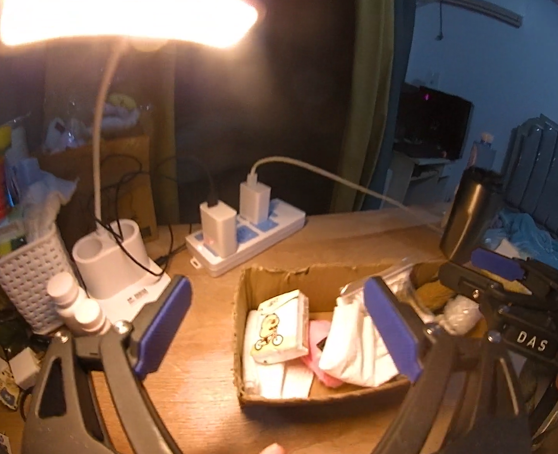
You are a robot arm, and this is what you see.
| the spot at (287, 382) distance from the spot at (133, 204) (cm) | 29.2 |
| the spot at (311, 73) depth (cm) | 69.9 |
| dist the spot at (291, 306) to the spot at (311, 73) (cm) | 78.4 |
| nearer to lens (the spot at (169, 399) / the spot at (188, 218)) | spot at (169, 399) |
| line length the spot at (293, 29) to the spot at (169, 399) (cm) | 93.7 |
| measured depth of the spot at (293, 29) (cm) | 59.1 |
